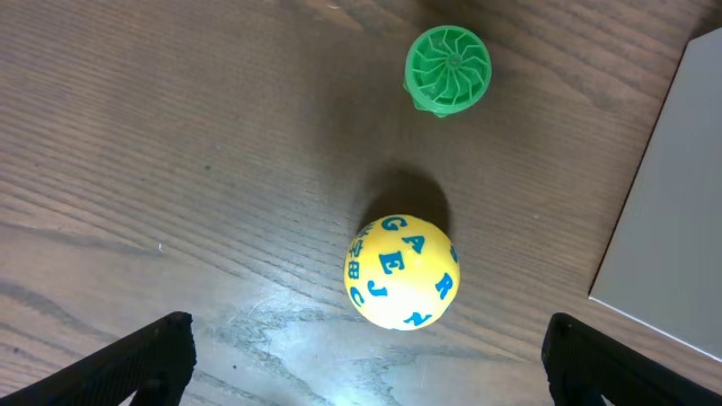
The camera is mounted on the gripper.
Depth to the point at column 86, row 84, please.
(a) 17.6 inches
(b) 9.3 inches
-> b
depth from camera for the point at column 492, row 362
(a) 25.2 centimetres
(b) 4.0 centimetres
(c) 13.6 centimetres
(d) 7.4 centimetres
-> a
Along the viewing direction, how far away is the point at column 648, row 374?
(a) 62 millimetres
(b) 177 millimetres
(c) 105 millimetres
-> a
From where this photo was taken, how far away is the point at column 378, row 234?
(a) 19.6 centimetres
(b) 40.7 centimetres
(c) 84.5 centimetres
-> a
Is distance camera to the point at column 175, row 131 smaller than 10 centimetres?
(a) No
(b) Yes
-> a
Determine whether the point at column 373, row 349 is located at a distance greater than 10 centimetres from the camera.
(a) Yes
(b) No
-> a
